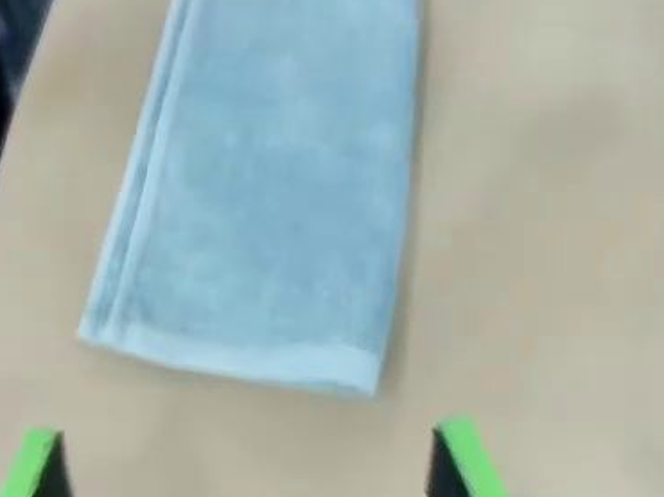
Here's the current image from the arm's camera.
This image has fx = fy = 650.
Estimate depth: the towel at pixel (280,135). Round it. Answer: I'd say 0.40 m.
Find the depth of the surface at (63,81). Round it. Answer: Somewhere near 0.42 m.
For this image, determine the depth of the surface at (523,151). Round it. Answer: It's roughly 0.41 m from the lens.
How far is the surface at (612,331) located from the towel at pixel (280,135)? Round it. Answer: It's about 0.24 m.
Estimate the camera's range to the surface at (612,331). Round it. Answer: Looks like 0.37 m.
